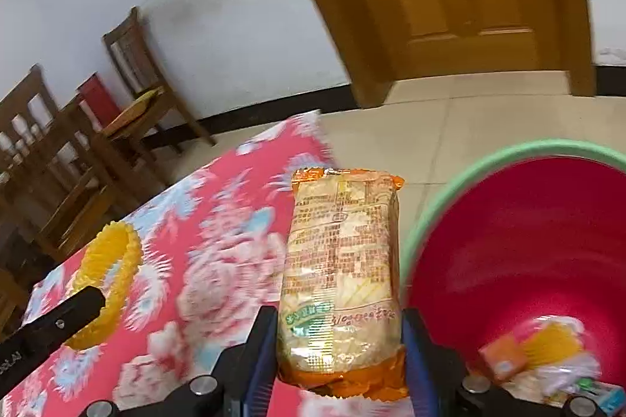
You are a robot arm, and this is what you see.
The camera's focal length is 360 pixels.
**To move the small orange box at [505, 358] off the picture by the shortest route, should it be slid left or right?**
right

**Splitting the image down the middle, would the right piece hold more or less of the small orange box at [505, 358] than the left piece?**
more

